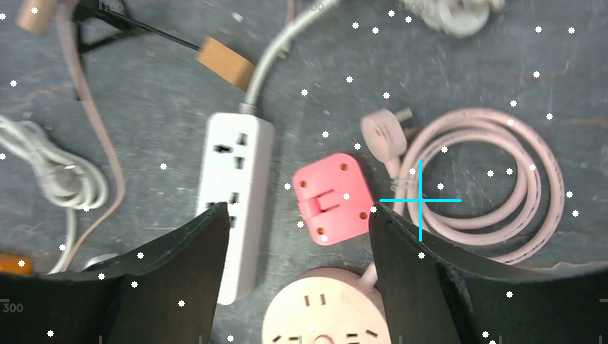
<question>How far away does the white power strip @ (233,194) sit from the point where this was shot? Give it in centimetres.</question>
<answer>roughly 25.8cm</answer>
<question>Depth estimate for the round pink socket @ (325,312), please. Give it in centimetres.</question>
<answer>roughly 22.6cm</answer>
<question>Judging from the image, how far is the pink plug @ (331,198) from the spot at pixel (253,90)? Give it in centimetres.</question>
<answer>roughly 12.1cm</answer>
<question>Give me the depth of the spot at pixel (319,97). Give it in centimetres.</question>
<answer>roughly 26.8cm</answer>
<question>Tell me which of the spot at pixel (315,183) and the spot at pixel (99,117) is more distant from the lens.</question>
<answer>the spot at pixel (99,117)</answer>
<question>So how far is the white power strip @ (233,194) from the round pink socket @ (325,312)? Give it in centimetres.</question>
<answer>roughly 11.7cm</answer>
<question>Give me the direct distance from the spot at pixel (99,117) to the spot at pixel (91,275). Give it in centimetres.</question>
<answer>roughly 36.5cm</answer>
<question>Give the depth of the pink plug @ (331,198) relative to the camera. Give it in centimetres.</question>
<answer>roughly 24.2cm</answer>
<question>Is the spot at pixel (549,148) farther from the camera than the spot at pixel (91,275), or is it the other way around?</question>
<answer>the spot at pixel (549,148)</answer>
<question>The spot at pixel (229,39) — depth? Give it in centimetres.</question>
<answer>roughly 30.3cm</answer>
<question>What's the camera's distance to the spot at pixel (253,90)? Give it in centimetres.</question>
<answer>roughly 27.7cm</answer>
